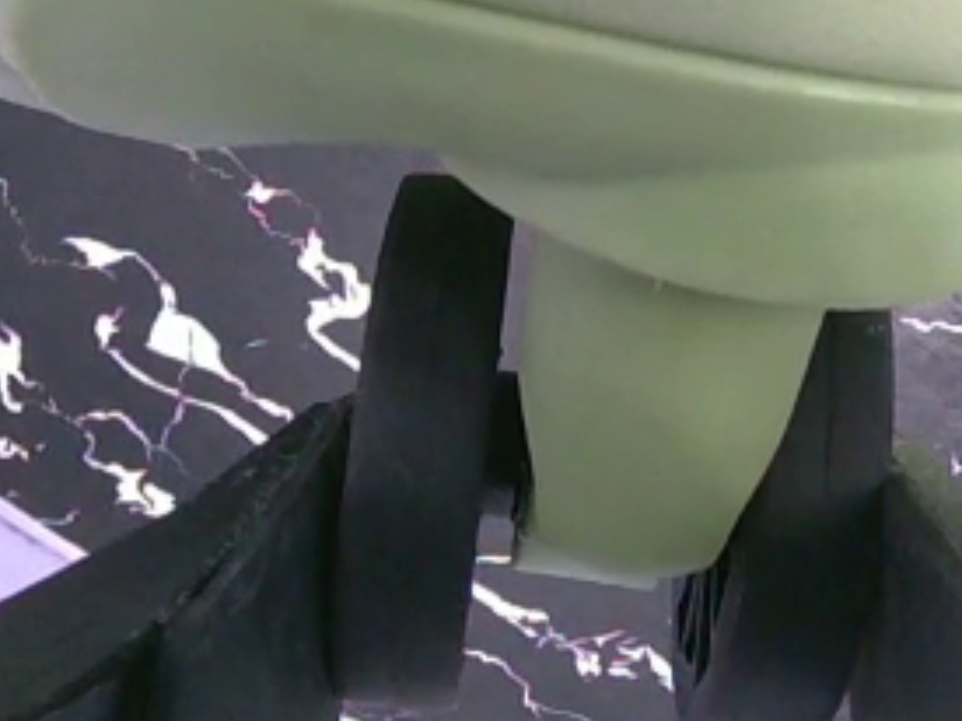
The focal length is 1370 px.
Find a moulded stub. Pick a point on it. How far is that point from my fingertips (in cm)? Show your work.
Where the fingertips would meet: at (599, 452), depth: about 14.9 cm
Moulded stub: at (648, 341), depth: about 10.4 cm
Forward = object depth - fingertip depth = 10.4 - 14.9 = -4.5 cm
Right of the fingertips: about 0.4 cm
Down from the fingertips: about -1.4 cm
Distance = sqrt(forward^2 + right^2 + down^2) = sqrt((-4.5)^2 + 0.4^2 + (-1.4)^2) = 4.7 cm
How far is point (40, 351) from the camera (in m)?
0.342
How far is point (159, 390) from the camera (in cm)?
34.3
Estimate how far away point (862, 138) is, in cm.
8.1
